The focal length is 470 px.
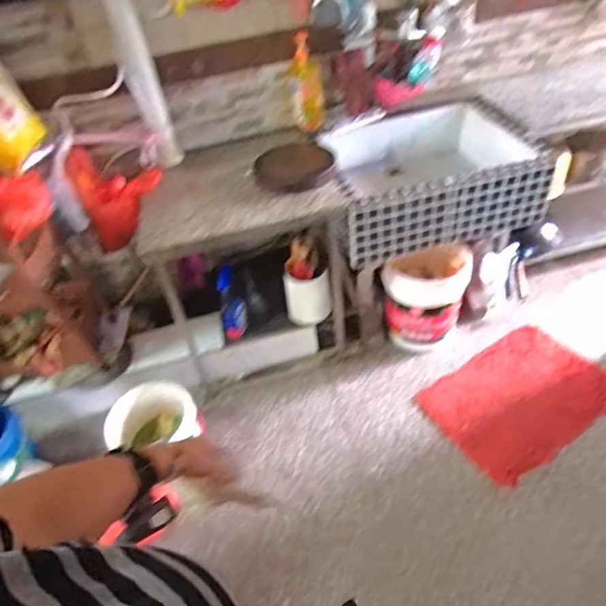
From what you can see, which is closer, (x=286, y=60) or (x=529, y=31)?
(x=286, y=60)

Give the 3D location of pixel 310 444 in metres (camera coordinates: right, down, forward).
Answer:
(0.024, 0.482, 1.590)

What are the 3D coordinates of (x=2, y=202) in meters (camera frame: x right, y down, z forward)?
(-0.794, -0.265, 1.230)

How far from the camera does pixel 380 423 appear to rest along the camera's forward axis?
162.4cm

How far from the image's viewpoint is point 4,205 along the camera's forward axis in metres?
1.228

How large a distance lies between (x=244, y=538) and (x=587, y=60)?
86.13 inches

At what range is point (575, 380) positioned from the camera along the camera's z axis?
1673 millimetres

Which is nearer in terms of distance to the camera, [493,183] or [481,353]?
[493,183]

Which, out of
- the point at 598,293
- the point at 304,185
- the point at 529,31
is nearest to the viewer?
the point at 304,185

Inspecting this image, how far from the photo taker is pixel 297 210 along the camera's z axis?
131.1cm

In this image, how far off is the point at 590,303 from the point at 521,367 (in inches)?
18.86

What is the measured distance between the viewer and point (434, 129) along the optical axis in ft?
5.704

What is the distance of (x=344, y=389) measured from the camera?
5.704 feet

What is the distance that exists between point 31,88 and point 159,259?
0.651 meters

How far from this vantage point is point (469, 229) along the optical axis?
4.902 feet

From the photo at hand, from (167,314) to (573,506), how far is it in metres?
1.580

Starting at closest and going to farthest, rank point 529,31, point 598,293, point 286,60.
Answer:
1. point 286,60
2. point 529,31
3. point 598,293

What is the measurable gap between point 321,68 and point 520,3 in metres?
0.806

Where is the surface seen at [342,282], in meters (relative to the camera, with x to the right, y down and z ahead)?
(0.139, -0.070, 1.622)

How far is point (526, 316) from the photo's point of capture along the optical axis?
1.920 m

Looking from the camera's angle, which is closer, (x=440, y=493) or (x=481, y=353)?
(x=440, y=493)

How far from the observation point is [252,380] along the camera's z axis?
180.3 cm

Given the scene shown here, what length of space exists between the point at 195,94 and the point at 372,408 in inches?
48.51
